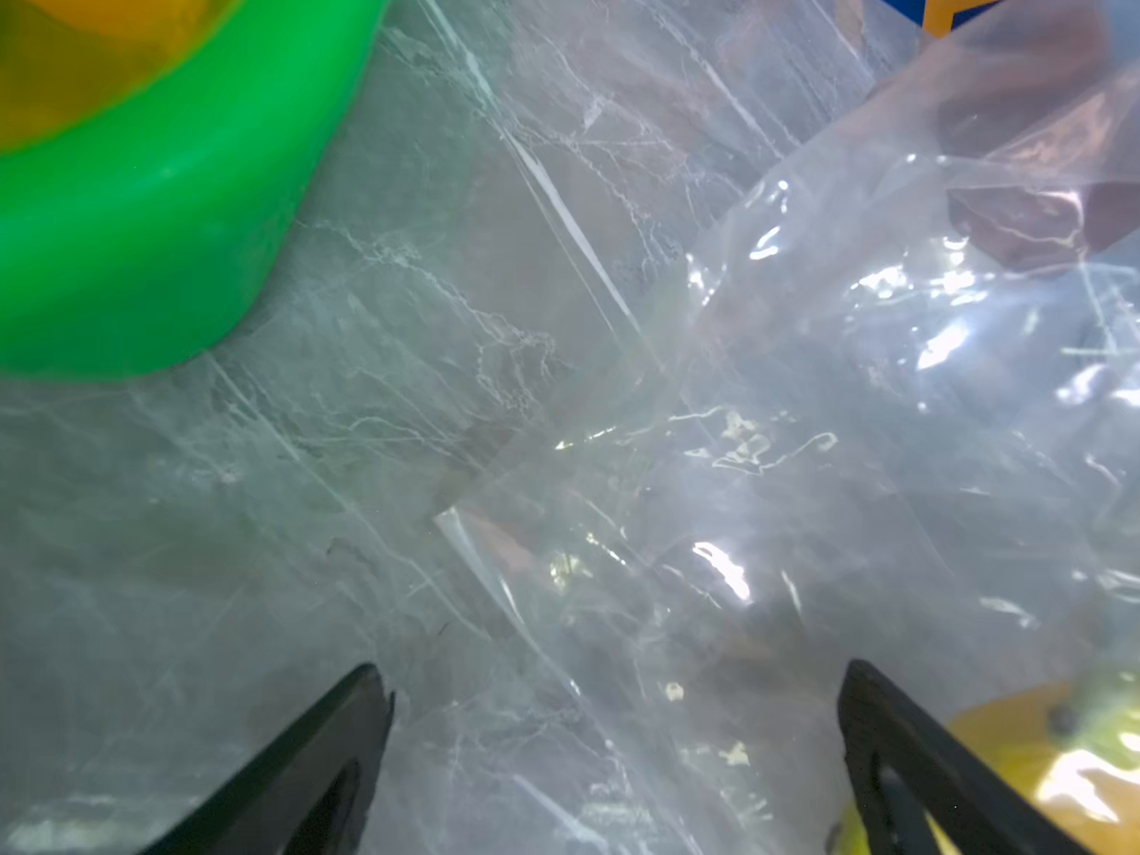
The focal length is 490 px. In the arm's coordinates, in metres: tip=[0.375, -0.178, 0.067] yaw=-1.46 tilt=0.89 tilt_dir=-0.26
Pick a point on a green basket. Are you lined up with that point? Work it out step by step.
Green basket: at (113, 236)
Spot straight below the gripper: (544, 659)
Error right in the image: about -0.077 m
Error up in the image: about 0.052 m
Image right, in the arm's axes = (cos(yaw), sin(yaw)) = (cos(-1.46), sin(-1.46)) = (0.111, -0.994)
Image up, in the arm's axes = (-sin(yaw), cos(yaw)) = (0.994, 0.111)
Move = error right * image right + error up * image up = -0.077 * (0.111, -0.994) + 0.052 * (0.994, 0.111) = (0.043, 0.082) m
New position = tip + move = (0.375, -0.178) + (0.043, 0.082) = (0.418, -0.096) m
Distance to move = sqrt(0.043^2 + 0.082^2) = 0.093 m
Lined up (within 0.02 m)? 0.093 >= 0.02, so no
